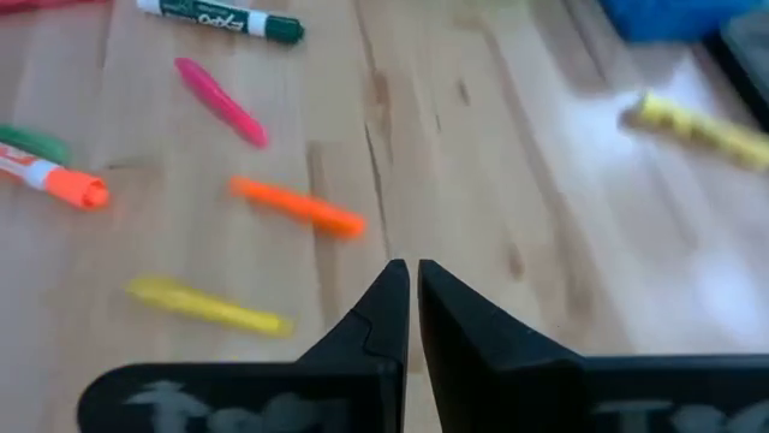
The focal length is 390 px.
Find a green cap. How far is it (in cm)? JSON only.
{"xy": [284, 30], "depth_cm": 28.9}
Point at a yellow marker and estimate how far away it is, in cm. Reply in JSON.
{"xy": [159, 290], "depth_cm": 20.6}
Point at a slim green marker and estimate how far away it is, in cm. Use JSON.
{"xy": [249, 22], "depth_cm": 28.6}
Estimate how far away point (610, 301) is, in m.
0.256
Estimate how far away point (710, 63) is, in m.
0.381
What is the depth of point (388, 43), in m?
0.319
